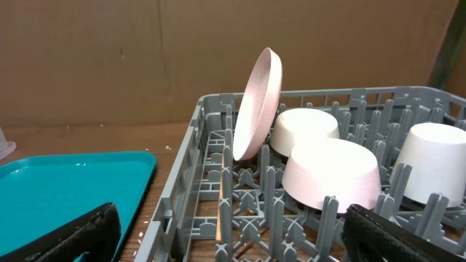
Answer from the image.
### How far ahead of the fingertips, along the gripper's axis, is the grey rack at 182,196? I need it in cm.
13.9 cm

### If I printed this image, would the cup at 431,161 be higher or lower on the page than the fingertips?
Higher

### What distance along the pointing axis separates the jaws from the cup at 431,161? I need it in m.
0.161 m

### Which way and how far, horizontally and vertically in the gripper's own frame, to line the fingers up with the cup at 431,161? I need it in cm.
23.1 cm right, then 7.5 cm down

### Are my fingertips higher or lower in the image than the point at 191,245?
Higher

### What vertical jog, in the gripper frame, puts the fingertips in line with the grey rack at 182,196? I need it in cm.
10.8 cm down

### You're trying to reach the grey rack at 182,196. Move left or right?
Left

